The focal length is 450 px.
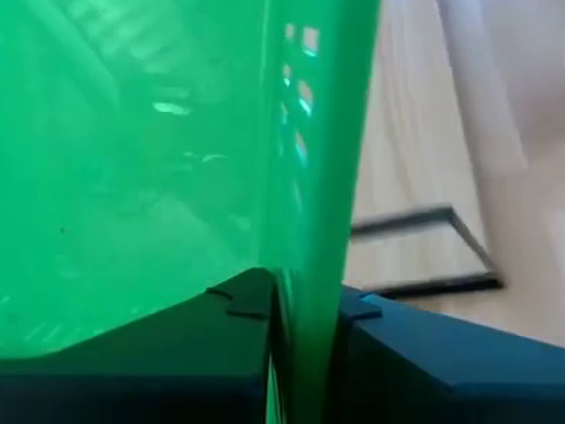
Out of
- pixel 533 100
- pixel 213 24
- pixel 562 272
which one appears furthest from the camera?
pixel 533 100

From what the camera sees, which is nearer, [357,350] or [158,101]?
[357,350]

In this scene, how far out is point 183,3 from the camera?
14.3 cm

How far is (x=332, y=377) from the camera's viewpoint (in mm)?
68

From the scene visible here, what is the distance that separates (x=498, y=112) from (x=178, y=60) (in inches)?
15.95

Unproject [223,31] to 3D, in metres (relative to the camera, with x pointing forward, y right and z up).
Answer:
(0.145, -0.020, 0.058)

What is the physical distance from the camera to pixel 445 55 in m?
0.506

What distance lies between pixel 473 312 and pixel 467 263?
4.2cm

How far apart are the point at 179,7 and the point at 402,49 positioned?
44.9 centimetres

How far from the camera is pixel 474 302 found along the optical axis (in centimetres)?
41.2

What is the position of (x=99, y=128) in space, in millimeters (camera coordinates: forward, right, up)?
(150, -63, 29)

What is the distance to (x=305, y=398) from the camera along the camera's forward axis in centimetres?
7.1

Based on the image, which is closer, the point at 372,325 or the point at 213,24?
the point at 372,325

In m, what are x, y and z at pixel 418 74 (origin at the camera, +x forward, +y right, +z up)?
(0.512, 0.146, 0.150)

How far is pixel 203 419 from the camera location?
0.112 ft

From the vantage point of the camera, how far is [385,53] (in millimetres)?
555

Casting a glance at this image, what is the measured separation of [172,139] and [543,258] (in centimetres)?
35.5

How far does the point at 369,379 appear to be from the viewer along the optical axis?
0.058 metres

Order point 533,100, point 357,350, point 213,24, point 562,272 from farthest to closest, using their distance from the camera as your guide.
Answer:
point 533,100, point 562,272, point 213,24, point 357,350

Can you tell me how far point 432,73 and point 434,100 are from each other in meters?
0.033

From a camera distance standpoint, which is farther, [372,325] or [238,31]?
[238,31]

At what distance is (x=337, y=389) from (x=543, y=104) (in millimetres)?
461

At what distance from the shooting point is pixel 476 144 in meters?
0.467
